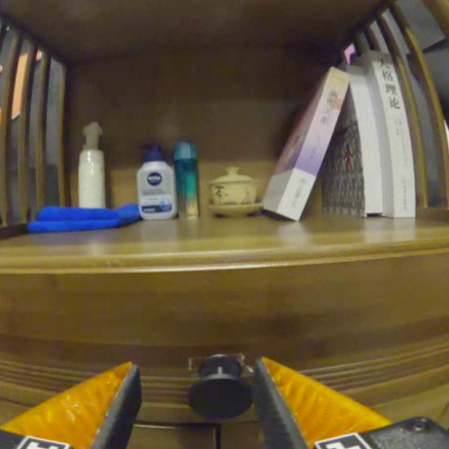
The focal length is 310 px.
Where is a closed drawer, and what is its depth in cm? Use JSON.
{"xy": [110, 319], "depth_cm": 18.6}
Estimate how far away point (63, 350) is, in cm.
19.0
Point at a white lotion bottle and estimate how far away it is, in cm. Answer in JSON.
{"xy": [156, 190], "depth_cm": 48.2}
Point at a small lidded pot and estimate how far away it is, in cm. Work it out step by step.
Location: (235, 188)
Opposite edges: (209, 191), (257, 191)
Size in pixels = 257 - 209 = 48 px
Physical size ≈ 6.9 cm
Distance = focal length · physical size / size in pixels = 310 · 6.9 / 48 = 44.6 cm
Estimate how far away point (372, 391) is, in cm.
18.2
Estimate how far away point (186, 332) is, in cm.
18.4
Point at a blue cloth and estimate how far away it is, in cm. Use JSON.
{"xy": [81, 219], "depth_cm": 39.4}
